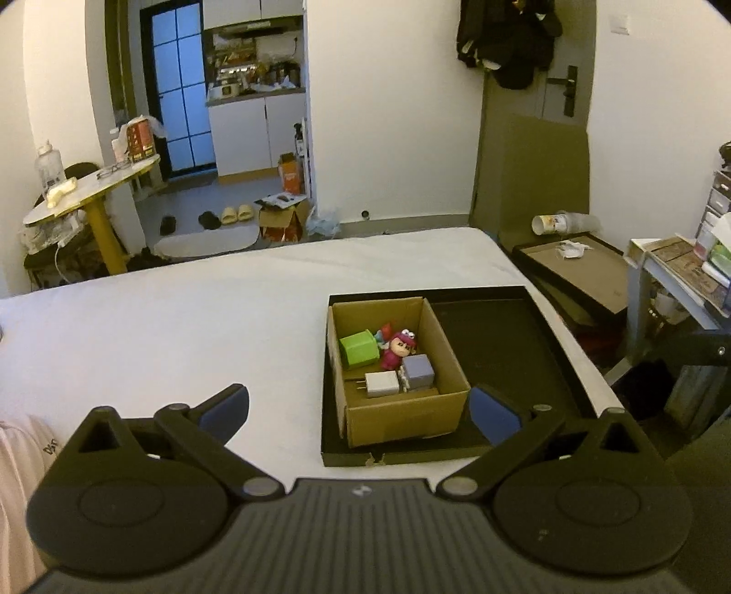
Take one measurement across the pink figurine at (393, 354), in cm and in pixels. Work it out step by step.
True size ≈ 7.2 cm
Endpoints: (381, 367), (413, 333)
Size in the image = √((413 − 381)² + (367 − 333)²) = 47 px
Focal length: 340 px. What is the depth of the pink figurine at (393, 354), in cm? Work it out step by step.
Distance from the camera = focal length × true size ÷ size in the image = 340 × 7.2 ÷ 47 = 52.1 cm
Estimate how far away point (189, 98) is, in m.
2.505
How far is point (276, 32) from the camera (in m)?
2.244
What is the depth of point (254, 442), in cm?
44.2
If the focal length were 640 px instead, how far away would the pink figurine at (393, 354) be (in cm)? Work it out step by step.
Distance from the camera = focal length × true size ÷ size in the image = 640 × 7.2 ÷ 47 = 98.0 cm
